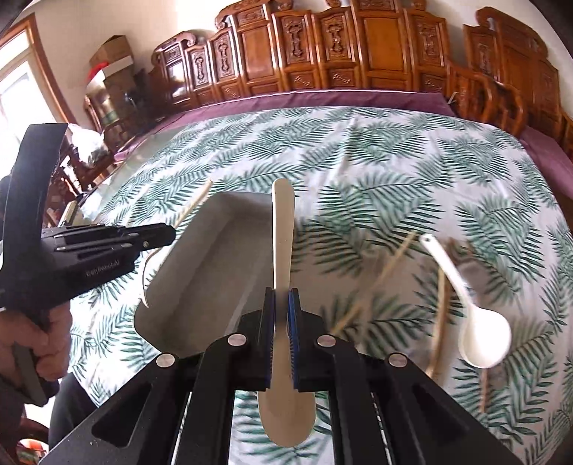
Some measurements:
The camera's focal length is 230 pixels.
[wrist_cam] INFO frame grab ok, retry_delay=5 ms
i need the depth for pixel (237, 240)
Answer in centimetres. 30.4 cm
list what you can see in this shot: A leaf-print tablecloth, a grey tray, several spoons and other utensils, a white ladle, black gripper parts, a hand and carved wooden furniture.
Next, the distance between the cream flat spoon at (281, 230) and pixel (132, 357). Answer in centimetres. 27.1 cm
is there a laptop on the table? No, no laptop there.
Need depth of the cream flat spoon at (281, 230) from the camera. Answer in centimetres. 13.1 cm
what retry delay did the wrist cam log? 5 ms
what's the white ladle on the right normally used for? It's used for scooping and serving soup or other liquids.
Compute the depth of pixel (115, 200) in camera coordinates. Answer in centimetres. 51.5 cm
